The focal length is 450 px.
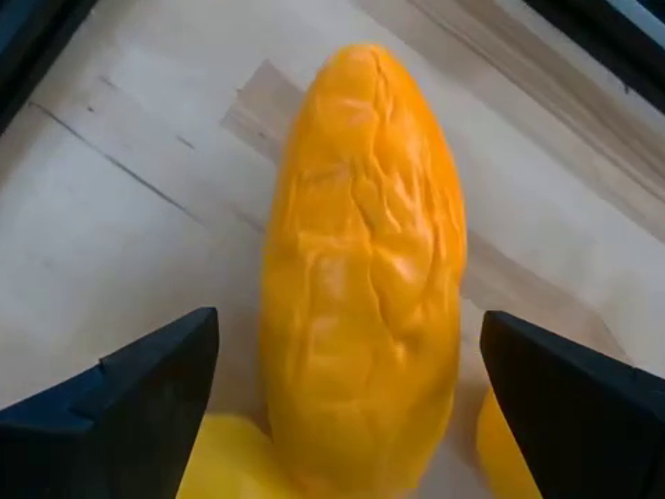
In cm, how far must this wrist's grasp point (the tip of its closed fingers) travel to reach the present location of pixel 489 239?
6.8

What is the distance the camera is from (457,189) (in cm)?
11.2

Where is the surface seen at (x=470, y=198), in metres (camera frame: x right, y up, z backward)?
(0.046, 0.017, -0.152)

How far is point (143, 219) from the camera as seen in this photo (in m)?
0.136

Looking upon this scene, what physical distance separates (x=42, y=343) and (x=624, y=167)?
20.1 centimetres

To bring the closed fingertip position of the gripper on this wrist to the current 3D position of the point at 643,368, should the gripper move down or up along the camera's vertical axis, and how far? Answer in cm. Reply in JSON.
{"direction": "down", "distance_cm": 2.3}

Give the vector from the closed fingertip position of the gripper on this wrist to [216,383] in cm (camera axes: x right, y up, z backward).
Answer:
(-4.4, -2.2, -3.1)

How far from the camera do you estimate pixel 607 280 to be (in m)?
0.160

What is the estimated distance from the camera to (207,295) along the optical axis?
0.140m

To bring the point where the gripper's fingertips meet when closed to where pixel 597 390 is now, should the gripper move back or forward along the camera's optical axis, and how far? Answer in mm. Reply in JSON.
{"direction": "back", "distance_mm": 39}

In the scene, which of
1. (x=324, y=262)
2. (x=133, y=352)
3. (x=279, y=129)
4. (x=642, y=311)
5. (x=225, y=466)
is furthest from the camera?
(x=642, y=311)

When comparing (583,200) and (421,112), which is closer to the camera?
(421,112)

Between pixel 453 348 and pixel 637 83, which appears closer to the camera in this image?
pixel 453 348

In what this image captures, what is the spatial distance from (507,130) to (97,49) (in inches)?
5.25

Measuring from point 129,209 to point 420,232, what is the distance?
3.53 inches

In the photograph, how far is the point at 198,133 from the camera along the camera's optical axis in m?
0.138

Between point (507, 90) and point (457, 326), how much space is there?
91 mm

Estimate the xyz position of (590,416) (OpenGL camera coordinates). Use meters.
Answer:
(0.042, -0.027, -0.073)

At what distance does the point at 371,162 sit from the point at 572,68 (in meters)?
0.103

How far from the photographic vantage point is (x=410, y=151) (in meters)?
0.102

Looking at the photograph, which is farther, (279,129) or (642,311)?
(642,311)

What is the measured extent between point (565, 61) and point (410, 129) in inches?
3.53

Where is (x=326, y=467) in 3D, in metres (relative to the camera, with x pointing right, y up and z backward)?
(-0.001, -0.049, -0.100)

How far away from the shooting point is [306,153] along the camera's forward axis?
0.105 meters

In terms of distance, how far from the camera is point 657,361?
164mm

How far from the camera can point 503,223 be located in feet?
0.505

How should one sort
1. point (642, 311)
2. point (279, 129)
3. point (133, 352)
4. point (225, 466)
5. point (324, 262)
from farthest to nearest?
1. point (642, 311)
2. point (279, 129)
3. point (225, 466)
4. point (324, 262)
5. point (133, 352)
